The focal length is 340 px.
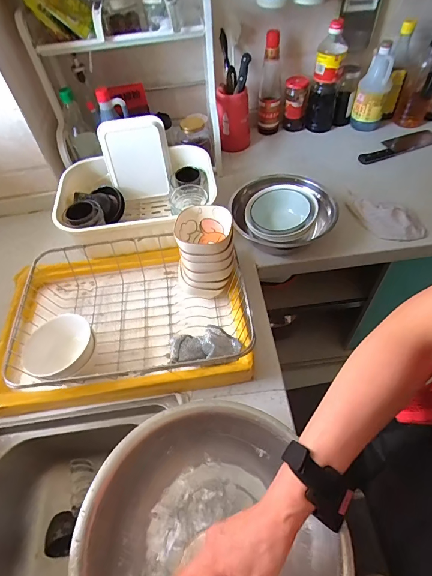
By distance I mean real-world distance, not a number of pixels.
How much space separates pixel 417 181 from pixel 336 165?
21.8 centimetres

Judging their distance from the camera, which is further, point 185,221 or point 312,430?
point 185,221

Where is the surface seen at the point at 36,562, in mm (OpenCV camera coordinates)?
(-305, 467, 577)

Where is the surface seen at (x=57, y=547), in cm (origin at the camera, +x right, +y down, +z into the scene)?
(-26.2, 42.9, 55.9)

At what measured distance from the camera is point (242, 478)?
47.0cm

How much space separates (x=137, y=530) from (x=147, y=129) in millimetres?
727

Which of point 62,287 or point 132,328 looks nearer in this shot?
point 132,328

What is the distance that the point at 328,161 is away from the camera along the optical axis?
0.992m

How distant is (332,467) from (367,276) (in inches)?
31.75

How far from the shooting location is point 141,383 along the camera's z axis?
54.7 centimetres

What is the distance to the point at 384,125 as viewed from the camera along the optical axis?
1018mm

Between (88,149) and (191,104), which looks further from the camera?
(191,104)

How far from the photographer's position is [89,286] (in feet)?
2.322

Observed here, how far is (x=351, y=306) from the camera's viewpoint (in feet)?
3.565

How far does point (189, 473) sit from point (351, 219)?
2.044 feet

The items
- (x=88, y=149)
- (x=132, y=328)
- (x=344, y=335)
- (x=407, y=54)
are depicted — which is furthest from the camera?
(x=344, y=335)

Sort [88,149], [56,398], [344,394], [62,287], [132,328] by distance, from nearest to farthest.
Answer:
[344,394], [56,398], [132,328], [62,287], [88,149]

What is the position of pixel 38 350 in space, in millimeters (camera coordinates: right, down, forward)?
(-288, 102, 549)

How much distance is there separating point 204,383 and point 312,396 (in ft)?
2.764

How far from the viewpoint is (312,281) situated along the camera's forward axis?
3.289 ft

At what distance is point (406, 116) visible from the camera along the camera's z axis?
3.333 feet

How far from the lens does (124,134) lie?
2.454ft

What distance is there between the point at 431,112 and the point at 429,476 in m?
1.109
